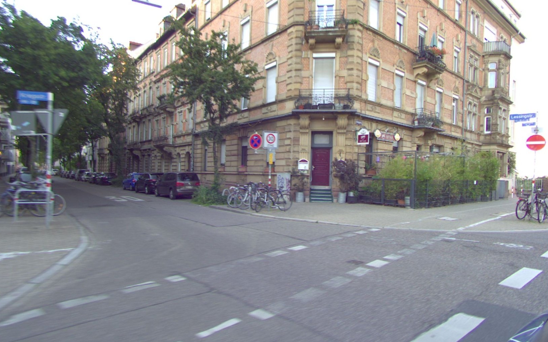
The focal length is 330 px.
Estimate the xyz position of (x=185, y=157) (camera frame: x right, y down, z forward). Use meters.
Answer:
(-7.78, -1.09, 28.63)

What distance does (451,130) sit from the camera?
24975 mm

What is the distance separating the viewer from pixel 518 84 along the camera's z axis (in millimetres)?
35839

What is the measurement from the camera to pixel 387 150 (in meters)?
19.3

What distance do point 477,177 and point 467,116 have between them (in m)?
9.41

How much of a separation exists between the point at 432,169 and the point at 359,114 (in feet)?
14.0

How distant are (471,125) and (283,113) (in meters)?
18.9

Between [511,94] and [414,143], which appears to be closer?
[414,143]

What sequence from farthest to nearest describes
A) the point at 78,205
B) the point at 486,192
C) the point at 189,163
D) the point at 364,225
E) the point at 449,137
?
1. the point at 189,163
2. the point at 449,137
3. the point at 486,192
4. the point at 78,205
5. the point at 364,225

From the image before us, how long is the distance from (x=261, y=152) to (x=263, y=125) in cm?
156

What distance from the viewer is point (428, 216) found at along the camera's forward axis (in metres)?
12.4

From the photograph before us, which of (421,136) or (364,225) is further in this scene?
(421,136)

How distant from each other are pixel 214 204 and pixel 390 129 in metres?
10.8

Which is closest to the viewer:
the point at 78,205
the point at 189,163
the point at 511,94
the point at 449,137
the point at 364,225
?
the point at 364,225

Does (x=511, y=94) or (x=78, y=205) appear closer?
(x=78, y=205)

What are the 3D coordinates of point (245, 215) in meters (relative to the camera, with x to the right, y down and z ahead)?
(-1.06, 1.59, 12.33)

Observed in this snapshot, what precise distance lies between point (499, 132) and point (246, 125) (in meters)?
21.8

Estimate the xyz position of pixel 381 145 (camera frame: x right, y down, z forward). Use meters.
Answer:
(5.92, -1.36, 18.83)

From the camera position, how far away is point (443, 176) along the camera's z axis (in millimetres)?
16633

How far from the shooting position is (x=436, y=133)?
72.7 feet

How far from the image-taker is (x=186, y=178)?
21106 millimetres

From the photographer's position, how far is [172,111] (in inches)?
1228

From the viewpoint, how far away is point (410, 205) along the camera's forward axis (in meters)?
15.1
